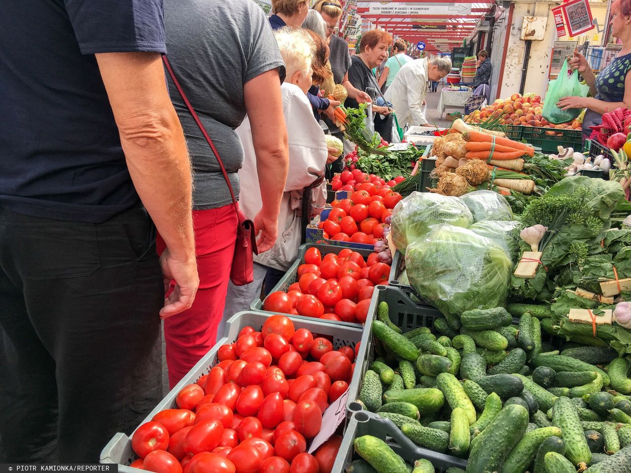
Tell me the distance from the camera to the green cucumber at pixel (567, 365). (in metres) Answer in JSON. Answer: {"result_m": 1.07}
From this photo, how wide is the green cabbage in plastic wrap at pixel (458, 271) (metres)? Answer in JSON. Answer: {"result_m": 0.23}
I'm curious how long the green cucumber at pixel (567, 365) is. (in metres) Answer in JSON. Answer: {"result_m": 0.14}
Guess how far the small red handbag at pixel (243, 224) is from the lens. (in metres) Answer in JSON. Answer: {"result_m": 1.30}
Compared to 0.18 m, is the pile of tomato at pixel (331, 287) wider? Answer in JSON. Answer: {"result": true}
